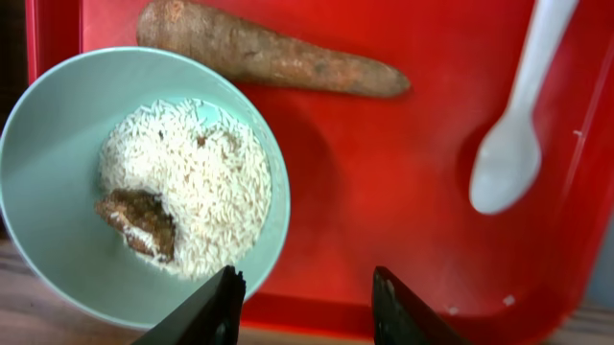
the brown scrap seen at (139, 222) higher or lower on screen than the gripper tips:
Higher.
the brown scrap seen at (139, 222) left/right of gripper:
Left.
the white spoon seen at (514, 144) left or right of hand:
Right.
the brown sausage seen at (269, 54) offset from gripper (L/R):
Left by 1.6 centimetres.
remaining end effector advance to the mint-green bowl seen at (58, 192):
6.1 centimetres.
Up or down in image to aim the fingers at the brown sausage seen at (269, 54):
Up.
